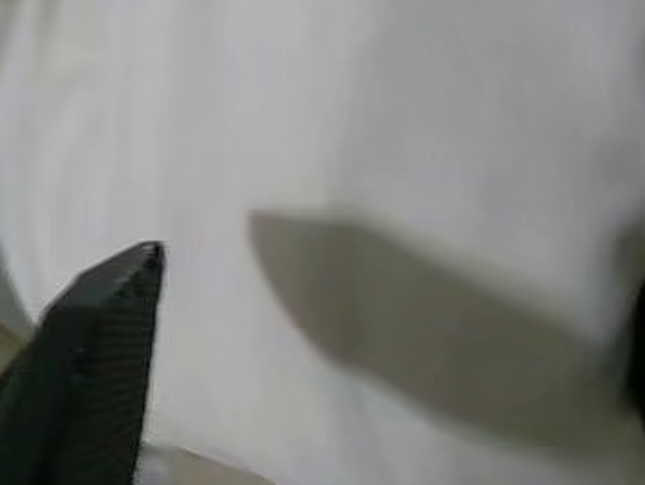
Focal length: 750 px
As for the surface at <442, 58> and the surface at <342, 461>, the farther away is the surface at <342, 461>.
The scene depth at the surface at <377, 191> is 10.0 cm.
Along the camera's viewing axis, the surface at <640, 478> is 10.5 cm out.
The camera sees the surface at <564, 211> at a depth of 8.9 cm.
